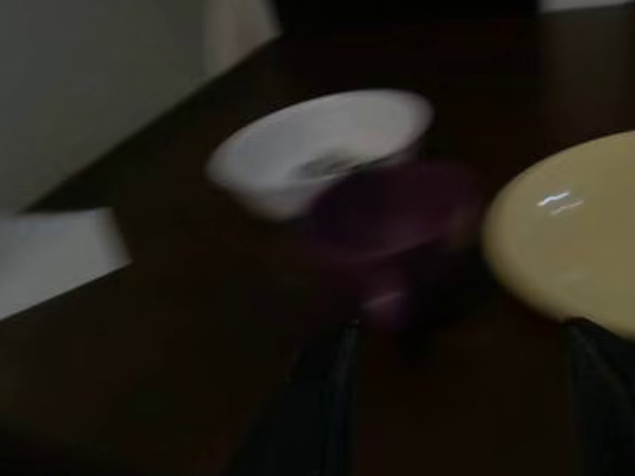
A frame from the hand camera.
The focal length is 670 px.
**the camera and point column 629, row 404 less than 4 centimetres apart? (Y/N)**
N.

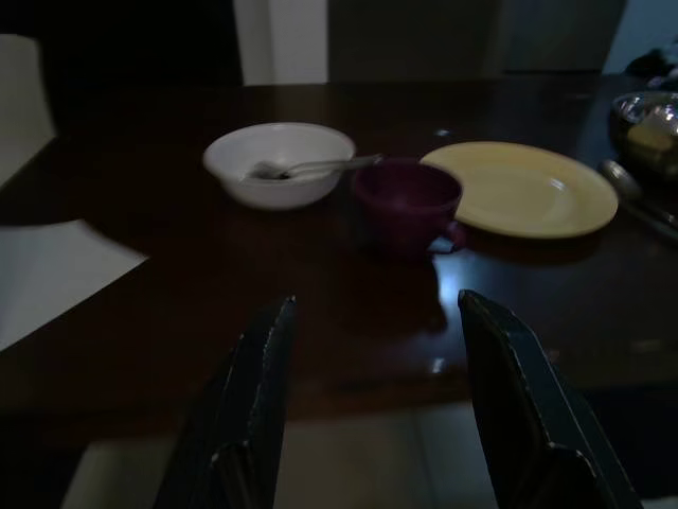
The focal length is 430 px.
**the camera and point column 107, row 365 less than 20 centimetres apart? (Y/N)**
N.

